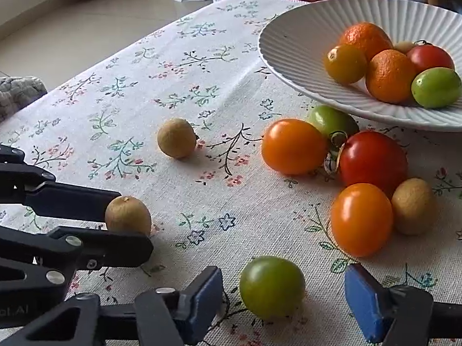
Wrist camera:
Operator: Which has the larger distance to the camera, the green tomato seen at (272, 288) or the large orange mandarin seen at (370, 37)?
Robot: The large orange mandarin
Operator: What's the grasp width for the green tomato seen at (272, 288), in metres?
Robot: 0.027 m
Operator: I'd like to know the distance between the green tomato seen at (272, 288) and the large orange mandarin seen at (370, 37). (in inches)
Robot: 7.5 in
